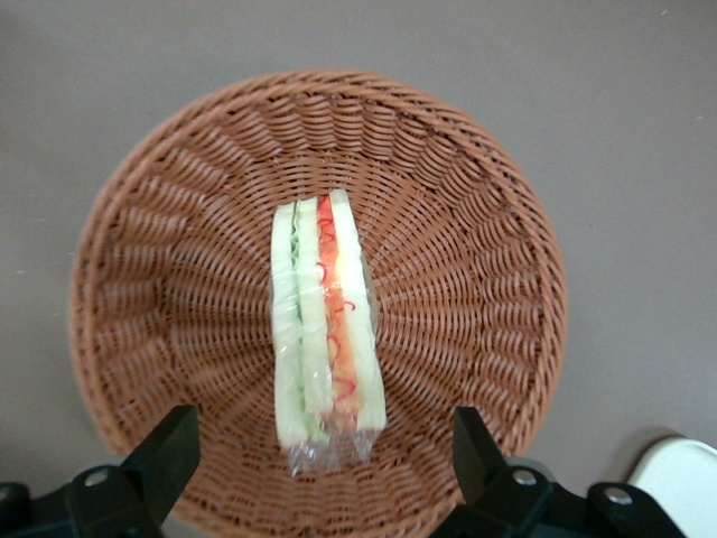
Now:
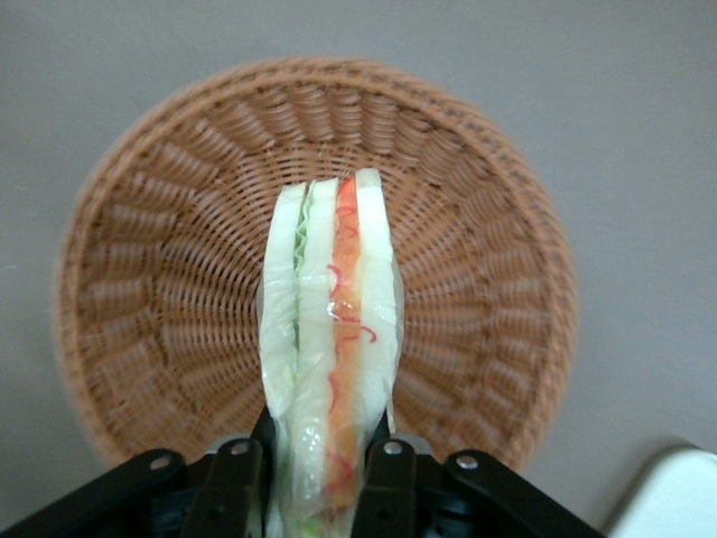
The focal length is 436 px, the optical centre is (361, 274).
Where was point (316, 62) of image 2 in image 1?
[322, 75]
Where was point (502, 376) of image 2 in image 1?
[498, 368]
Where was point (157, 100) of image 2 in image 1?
[168, 113]
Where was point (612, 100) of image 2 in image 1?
[587, 113]
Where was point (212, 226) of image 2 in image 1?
[221, 229]
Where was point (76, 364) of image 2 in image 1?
[88, 363]
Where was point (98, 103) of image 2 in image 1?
[111, 116]
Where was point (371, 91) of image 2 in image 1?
[372, 101]
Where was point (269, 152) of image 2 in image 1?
[276, 160]
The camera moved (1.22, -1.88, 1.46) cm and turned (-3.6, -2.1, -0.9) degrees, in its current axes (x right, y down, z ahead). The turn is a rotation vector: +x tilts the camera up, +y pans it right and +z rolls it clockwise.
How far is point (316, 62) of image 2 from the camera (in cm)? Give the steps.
Same point in image 1: (322, 75)
Lens distortion: small
Without the rotation = (322, 75) rotated by (3.6, 2.1, 0.9) degrees = (341, 41)
Disparity in x = 341 - 316 = 25 px
Pixels from centre = 341 - 361 = -20 px
Depth = (focal length * move right - pixels from centre * move ahead) / disparity = (436 * 1.22 - (-20) * 1.46) / 25 = (531.92 - (-29.2)) / 25 = 561.12 / 25 = 22.4 cm
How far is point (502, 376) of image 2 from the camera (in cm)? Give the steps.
Same point in image 1: (498, 368)
Lens distortion: small
Without the rotation = (498, 368) rotated by (3.6, 2.1, 0.9) degrees = (513, 343)
Disparity in y = 343 - 376 = -33 px
Pixels from centre = 343 - 274 = 69 px
Depth = (focal length * move down - pixels from centre * move ahead) / disparity = (436 * (-1.88) - 69 * 1.46) / (-33) = (-819.68 - 100.74) / (-33) = -920.42 / (-33) = 27.9 cm
